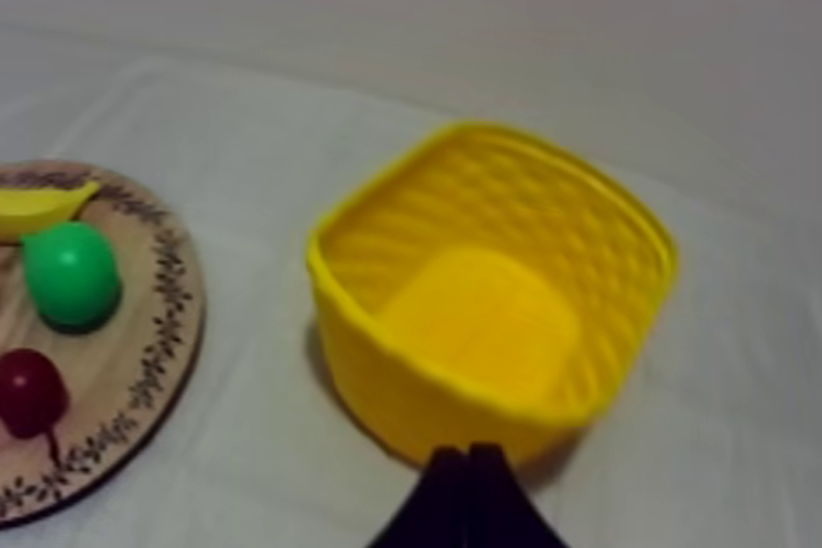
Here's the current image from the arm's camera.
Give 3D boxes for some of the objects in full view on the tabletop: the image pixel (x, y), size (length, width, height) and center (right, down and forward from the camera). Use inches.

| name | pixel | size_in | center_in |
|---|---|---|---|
| yellow plastic basket | [492, 285] | [8.5, 7.2, 4.2] | [1.9, 0.6, 16.5] |

